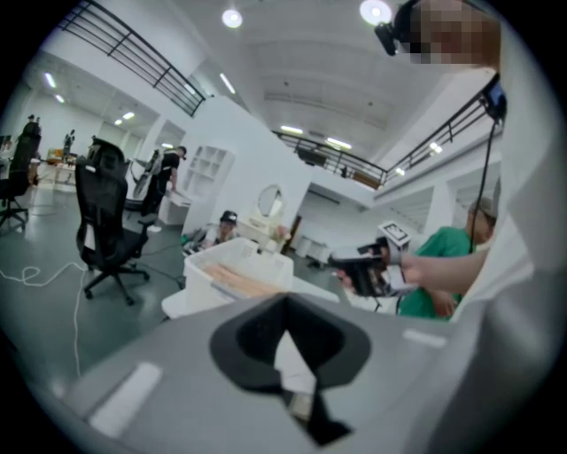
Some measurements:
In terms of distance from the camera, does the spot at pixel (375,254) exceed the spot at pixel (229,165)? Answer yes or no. no
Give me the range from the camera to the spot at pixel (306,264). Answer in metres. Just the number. 4.0
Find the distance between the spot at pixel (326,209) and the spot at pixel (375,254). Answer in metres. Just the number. 4.5
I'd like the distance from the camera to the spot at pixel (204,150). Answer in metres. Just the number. 2.5
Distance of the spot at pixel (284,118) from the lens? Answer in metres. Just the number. 5.2
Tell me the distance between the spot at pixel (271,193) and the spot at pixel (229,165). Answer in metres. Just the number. 1.1
